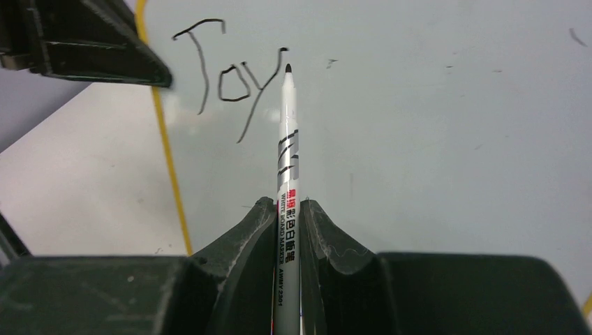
distance camera point (64, 222)
A) 8.7 centimetres B) 19.1 centimetres C) 41.6 centimetres D) 90.9 centimetres
Answer: C
Measure the straight-line distance from point (371, 241) to point (49, 97).
A) 612.9 centimetres B) 284.2 centimetres C) 131.8 centimetres D) 61.1 centimetres
Answer: D
What distance separates point (418, 158) from point (64, 222)?
A) 46.3 centimetres B) 25.0 centimetres
Answer: A
How far does the camera sit from point (418, 158)?
A) 40.3 centimetres B) 21.0 centimetres
Answer: B
How much further away from here is point (89, 88) than point (456, 203)?
A) 163.3 centimetres B) 74.3 centimetres C) 33.8 centimetres
Answer: C
What depth would a depth sensor at the camera report for point (371, 241)?
A) 5.9 centimetres B) 51.6 centimetres C) 12.1 centimetres D) 25.0 centimetres
Answer: D
Estimate the distance between the camera and point (41, 62).
A) 32.1 centimetres B) 20.4 centimetres C) 50.7 centimetres D) 12.9 centimetres
Answer: B
